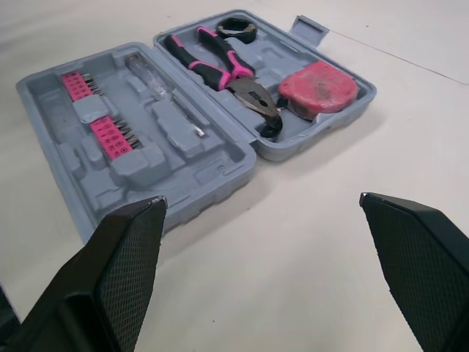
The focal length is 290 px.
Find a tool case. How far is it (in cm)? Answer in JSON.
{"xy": [181, 166], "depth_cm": 20.0}
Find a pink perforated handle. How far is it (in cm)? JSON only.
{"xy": [108, 135], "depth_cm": 20.8}
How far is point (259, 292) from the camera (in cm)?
15.9
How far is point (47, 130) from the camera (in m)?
0.21
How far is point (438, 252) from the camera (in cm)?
6.4
